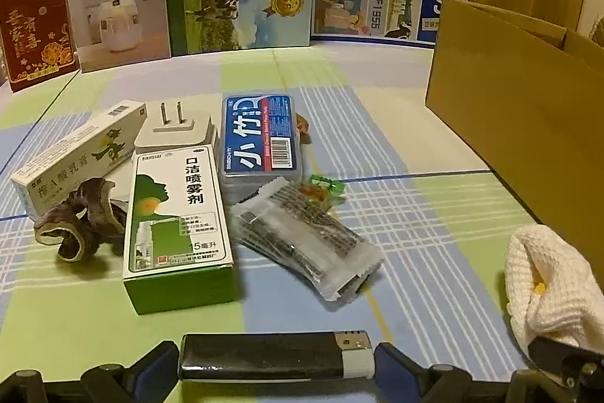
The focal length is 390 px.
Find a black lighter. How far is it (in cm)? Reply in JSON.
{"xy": [267, 359], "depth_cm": 14.7}
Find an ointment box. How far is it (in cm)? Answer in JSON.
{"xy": [80, 159], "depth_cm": 25.1}
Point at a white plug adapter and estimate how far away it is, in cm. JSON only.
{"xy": [176, 131], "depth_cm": 27.2}
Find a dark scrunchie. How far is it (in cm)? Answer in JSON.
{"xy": [80, 221], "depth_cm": 19.7}
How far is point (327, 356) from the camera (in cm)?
14.9
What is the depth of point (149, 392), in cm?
11.6
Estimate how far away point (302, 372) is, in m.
0.144
